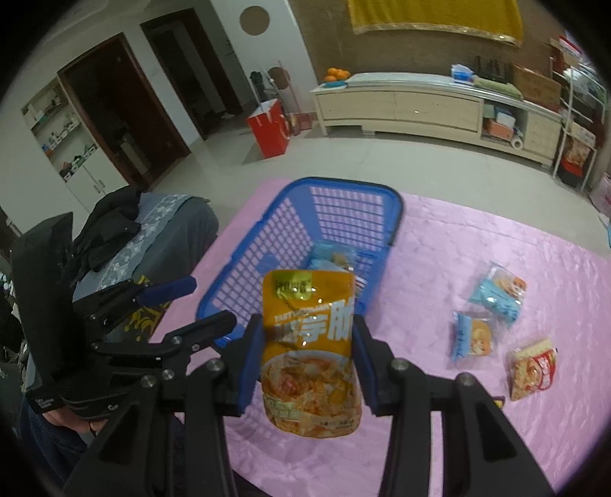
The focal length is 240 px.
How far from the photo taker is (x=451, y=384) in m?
0.07

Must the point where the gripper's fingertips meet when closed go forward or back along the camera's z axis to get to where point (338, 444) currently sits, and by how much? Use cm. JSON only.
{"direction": "forward", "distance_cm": 8.9}

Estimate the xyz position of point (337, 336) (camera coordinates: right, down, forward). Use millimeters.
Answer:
(15, 36, 106)

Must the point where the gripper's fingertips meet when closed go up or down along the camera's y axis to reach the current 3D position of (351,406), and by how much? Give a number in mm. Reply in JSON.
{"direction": "down", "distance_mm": 37}

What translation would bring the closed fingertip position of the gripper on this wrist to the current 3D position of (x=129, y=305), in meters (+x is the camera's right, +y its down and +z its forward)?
(-0.137, -0.002, 0.011)

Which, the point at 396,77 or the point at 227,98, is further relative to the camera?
the point at 227,98

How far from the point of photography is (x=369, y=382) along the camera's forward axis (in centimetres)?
7.5

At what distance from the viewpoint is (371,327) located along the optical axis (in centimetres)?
29.5

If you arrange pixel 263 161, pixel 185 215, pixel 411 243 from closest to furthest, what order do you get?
pixel 411 243
pixel 185 215
pixel 263 161

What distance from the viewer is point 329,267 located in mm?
325

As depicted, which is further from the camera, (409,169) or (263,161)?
(263,161)

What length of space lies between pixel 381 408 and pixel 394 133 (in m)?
1.61

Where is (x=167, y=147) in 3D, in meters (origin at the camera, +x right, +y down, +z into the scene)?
(-1.660, -1.347, 2.196)

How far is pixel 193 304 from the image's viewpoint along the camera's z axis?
40.9cm

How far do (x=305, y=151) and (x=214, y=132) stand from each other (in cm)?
182.6

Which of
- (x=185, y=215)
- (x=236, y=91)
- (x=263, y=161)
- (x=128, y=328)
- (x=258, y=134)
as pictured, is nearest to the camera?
(x=128, y=328)

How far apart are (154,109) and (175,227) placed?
2.23 m

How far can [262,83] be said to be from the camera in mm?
1466

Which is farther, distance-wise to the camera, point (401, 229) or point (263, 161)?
point (263, 161)

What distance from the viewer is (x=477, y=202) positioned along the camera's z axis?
0.83m

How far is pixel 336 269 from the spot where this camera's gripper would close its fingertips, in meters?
0.20

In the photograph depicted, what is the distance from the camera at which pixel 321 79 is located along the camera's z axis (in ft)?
4.61

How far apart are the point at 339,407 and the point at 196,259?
0.71 meters

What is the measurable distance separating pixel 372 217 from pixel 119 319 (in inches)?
12.09

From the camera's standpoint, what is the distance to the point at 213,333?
12.7cm

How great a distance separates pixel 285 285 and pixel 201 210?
0.71 meters

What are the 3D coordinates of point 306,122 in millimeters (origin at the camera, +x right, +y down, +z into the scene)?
(6, -1127, 1676)
